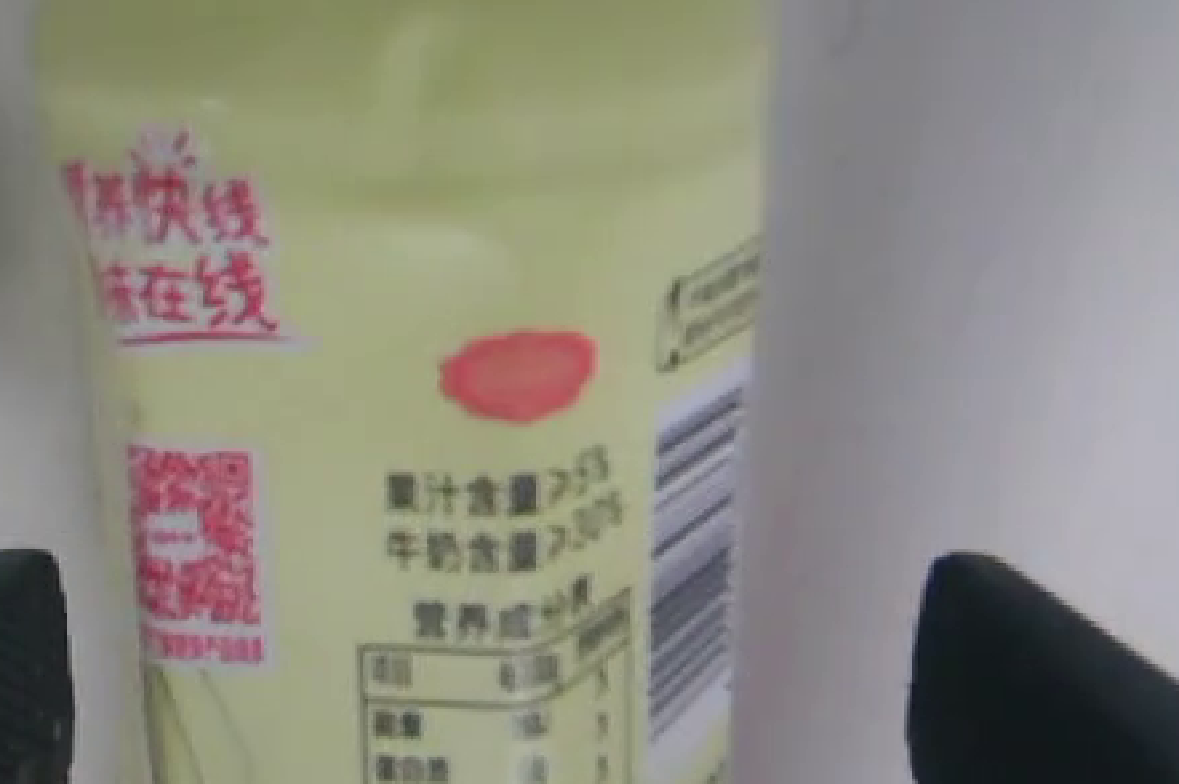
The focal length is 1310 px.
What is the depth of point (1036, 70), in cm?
20.1
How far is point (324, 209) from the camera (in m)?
0.09
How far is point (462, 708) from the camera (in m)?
0.10
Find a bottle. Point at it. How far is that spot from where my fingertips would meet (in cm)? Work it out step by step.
Where the fingertips would meet: at (482, 634), depth ≈ 12.0 cm
Bottle: at (414, 441), depth ≈ 9.7 cm
Forward = object depth - fingertip depth = 9.7 - 12.0 = -2.3 cm
Right of the fingertips ≈ -0.5 cm
Down from the fingertips ≈ -2.0 cm
Straight-line distance = √(forward² + right² + down²) = √((-2.3)² + (-0.5)² + (-2.0)²) = 3.1 cm
